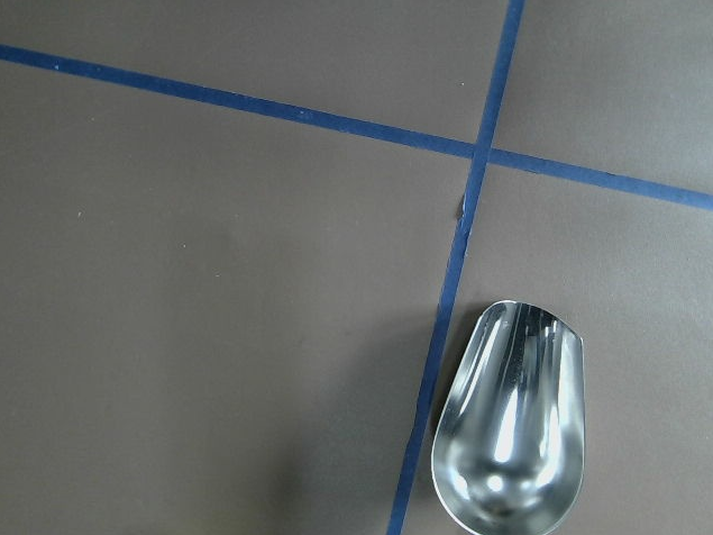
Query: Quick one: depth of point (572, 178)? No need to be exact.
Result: 35 centimeters from the camera.
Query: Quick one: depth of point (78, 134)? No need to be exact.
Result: It's roughly 35 centimeters from the lens.
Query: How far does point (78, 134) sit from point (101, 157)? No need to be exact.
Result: It comes to 2 centimeters.
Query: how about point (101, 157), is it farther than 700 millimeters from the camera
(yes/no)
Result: no
